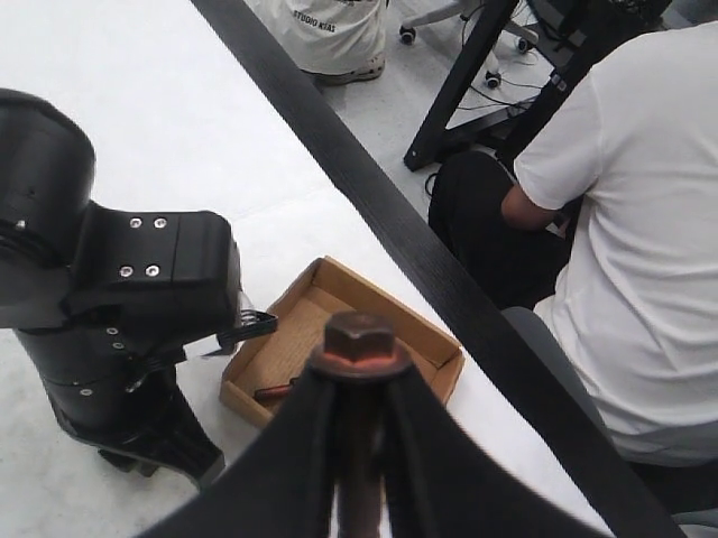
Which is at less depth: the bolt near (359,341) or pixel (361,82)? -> the bolt near (359,341)
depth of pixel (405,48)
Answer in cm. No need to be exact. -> ~210 cm
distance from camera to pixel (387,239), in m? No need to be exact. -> ~0.60 m
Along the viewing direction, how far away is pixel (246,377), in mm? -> ~459 mm
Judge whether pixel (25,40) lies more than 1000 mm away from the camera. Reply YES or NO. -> NO
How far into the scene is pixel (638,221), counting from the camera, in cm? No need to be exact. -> ~62 cm
